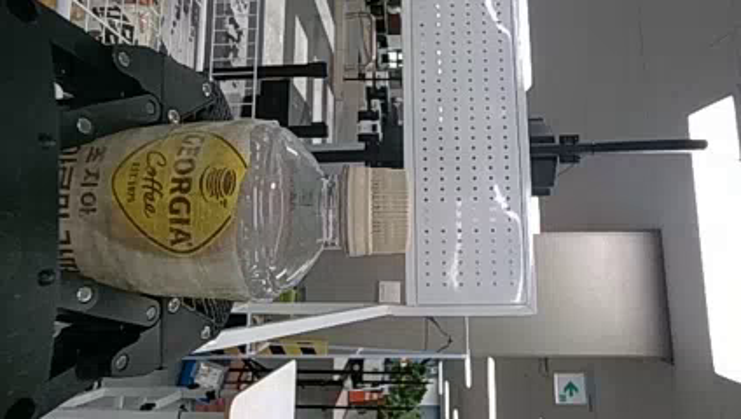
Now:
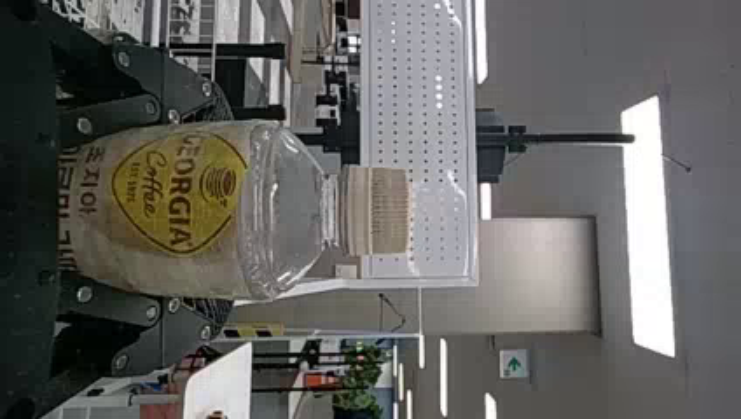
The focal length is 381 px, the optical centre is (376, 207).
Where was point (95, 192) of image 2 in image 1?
moved
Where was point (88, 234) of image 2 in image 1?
moved
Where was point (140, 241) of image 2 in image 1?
moved
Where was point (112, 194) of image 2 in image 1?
moved
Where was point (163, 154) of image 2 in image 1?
moved
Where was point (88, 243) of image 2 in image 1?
moved
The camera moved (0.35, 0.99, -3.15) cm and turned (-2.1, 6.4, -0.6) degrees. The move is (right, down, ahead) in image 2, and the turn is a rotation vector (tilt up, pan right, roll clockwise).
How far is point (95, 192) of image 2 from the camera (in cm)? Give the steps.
Match in image 1: it moved, so can't triangulate
Depth ≈ 10.9 cm
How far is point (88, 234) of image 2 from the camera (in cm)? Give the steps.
Match in image 1: it moved, so can't triangulate
Depth ≈ 11.0 cm
